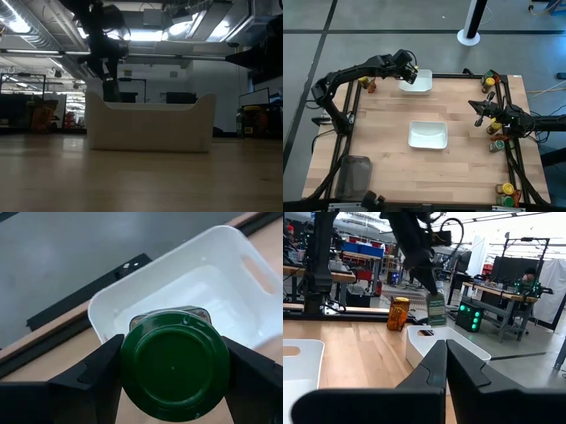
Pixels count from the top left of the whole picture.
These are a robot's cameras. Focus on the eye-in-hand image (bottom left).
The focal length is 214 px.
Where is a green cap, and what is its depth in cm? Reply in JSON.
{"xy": [129, 366], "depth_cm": 8.6}
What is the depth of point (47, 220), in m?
1.38
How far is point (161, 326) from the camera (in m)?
0.08
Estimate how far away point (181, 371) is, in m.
0.08
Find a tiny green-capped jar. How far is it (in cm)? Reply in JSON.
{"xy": [174, 365], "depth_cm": 8.3}
